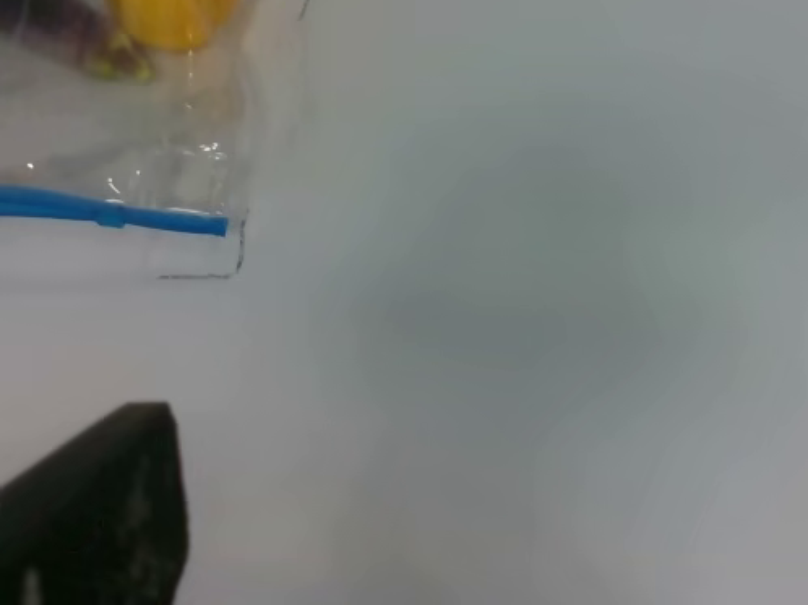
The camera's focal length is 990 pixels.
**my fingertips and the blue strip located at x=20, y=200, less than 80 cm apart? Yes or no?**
Yes.

